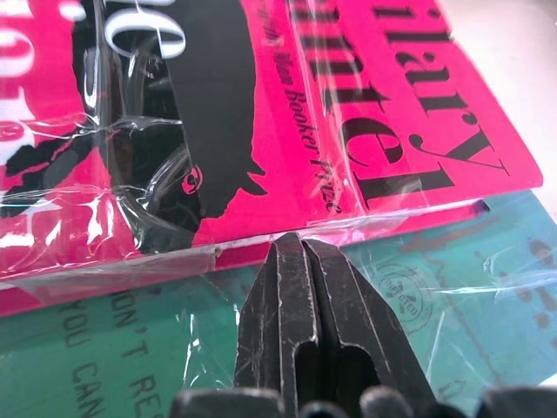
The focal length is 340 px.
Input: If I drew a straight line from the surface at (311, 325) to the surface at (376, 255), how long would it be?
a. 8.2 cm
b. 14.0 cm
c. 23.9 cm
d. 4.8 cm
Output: a. 8.2 cm
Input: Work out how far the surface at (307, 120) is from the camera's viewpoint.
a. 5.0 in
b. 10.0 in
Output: a. 5.0 in
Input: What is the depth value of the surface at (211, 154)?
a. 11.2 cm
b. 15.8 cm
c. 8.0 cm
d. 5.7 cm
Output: a. 11.2 cm
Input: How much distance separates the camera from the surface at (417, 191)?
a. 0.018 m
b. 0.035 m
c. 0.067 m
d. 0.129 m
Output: d. 0.129 m
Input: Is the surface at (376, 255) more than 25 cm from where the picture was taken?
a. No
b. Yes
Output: a. No
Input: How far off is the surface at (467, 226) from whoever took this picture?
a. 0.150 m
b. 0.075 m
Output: a. 0.150 m
